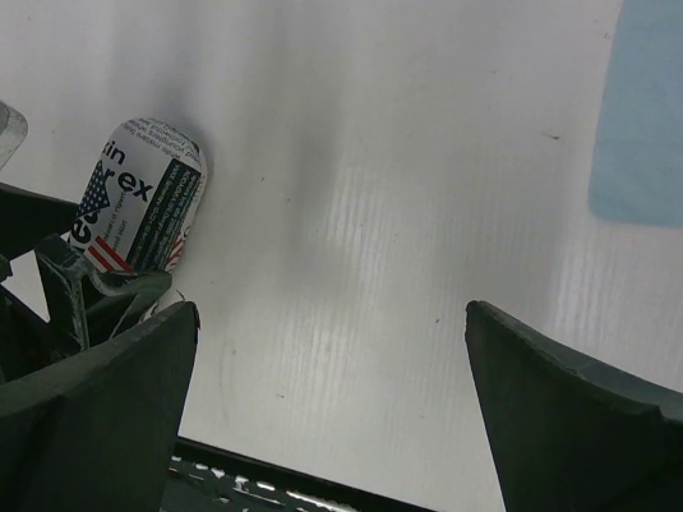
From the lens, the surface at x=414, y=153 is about 10in away.
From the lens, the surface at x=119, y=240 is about 11in away.
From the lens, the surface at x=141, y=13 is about 12in away.
